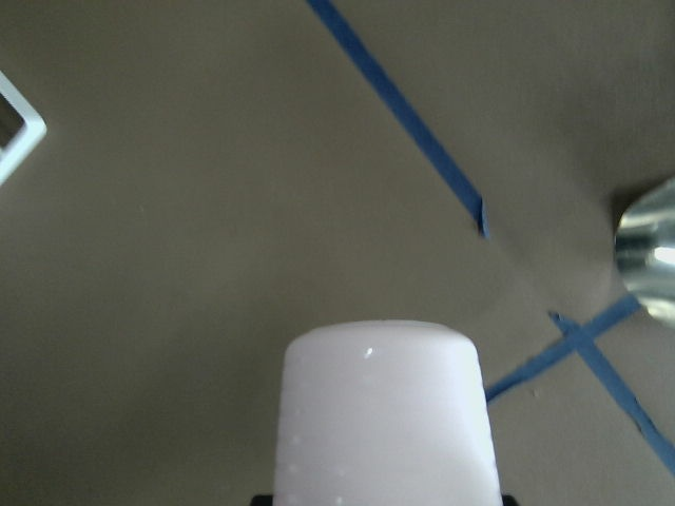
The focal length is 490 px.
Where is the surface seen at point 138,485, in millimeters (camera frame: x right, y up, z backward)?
(-129, -151, -313)

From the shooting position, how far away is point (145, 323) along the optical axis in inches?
11.59

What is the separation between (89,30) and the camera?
26.8cm

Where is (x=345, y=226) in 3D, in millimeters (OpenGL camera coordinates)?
(4, 14, -269)

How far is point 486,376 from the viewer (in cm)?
27.4

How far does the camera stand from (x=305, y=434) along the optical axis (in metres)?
0.116

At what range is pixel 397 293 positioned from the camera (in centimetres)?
27.2

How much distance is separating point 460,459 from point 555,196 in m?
0.183

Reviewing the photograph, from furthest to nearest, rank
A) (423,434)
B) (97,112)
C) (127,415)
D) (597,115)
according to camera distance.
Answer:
(127,415) → (97,112) → (597,115) → (423,434)

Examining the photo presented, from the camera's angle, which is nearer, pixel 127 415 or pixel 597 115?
pixel 597 115

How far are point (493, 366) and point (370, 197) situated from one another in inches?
4.58

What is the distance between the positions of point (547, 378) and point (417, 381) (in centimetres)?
18.7

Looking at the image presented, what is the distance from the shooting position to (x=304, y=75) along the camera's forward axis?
0.847 ft

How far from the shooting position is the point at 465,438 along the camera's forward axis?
11.4cm

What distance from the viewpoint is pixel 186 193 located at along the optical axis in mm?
277

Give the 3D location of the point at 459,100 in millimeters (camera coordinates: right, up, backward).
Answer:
(62, 78, -251)

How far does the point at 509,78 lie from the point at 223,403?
24.4 cm

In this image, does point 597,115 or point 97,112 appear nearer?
point 597,115

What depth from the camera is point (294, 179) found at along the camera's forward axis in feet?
0.881

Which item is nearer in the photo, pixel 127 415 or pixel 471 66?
pixel 471 66

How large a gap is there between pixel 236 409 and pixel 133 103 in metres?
0.188

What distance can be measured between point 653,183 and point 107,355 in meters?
0.323

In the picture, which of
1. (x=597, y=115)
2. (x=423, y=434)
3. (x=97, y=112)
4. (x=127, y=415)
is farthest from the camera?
(x=127, y=415)
